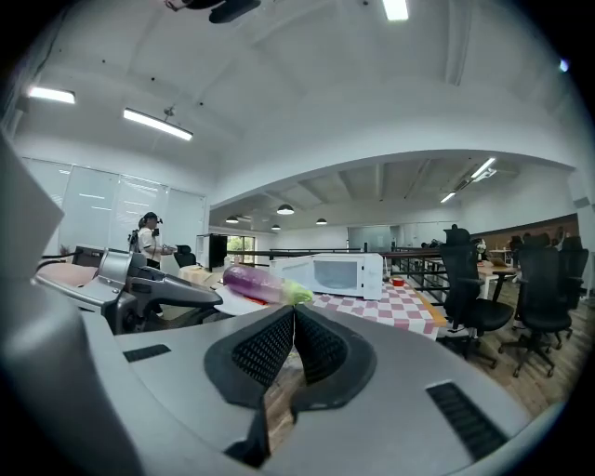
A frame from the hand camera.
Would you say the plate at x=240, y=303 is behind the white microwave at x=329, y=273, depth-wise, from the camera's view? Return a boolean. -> False
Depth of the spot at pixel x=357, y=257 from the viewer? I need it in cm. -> Approx. 78.7cm.
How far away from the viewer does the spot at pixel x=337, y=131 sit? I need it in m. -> Approx. 1.753m.
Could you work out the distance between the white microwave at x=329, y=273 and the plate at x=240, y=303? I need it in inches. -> Approx. 30.6in.
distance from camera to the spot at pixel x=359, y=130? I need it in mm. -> Approx. 1589mm.
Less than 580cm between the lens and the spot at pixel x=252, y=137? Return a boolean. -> True
